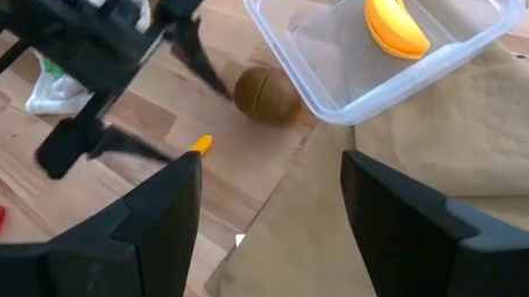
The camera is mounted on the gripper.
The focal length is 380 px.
Operator: If someone slid the brown cloth at [483, 136] over to the banana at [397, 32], would it travel up or down in the frame?
Robot: Up
Operator: The brown kiwi-like ball stays put; if you carried the brown cloth at [483, 136] there, would you move it right or left across the image?
Robot: Left
Operator: Which horizontal direction in the frame should the gripper slide to line up with the banana?
Robot: Right
Operator: Relative to where the banana is in the frame, is the brown kiwi-like ball up or down?
Robot: Down
